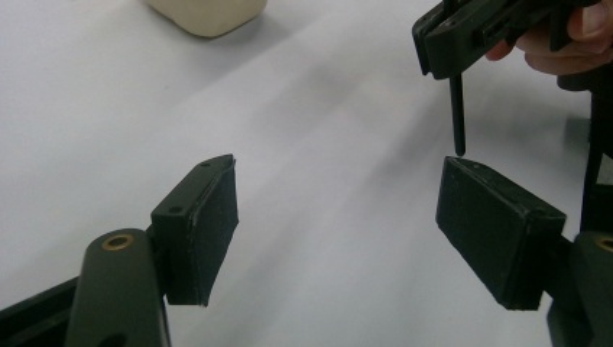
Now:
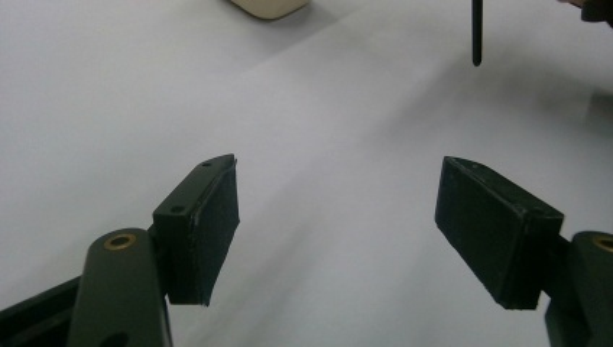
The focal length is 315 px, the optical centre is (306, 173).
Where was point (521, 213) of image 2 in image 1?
on the gripper
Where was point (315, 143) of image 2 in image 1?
[257, 192]
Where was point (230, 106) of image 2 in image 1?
[157, 150]
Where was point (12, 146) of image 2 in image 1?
out of view
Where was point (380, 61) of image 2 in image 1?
[337, 83]
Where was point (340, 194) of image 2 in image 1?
[283, 255]
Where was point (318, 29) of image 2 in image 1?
[268, 46]
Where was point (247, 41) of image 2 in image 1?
[183, 64]
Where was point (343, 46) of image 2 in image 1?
[295, 67]
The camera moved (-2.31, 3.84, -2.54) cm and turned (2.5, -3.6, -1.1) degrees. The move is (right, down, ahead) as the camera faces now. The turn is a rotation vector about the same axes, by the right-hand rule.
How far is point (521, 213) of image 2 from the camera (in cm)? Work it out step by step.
Match in image 1: it moves with the camera, so can't triangulate
Depth ~ 6.5 cm
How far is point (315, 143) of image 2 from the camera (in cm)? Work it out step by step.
Match in image 1: (257, 192)
Lens distortion: small
Without the rotation = (257, 192) rotated by (-2.5, 3.6, 1.1) degrees = (276, 205)
Parallax in y = 205 - 143 = 62 px
Pixels from centre = 205 - 173 = 32 px
Depth = (focal length * move down - pixels from centre * move ahead) / parallax = (315 * 3.84 - 32 * (-2.54)) / 62 = (1209.6 - (-81.28)) / 62 = 1290.88 / 62 = 20.8 cm
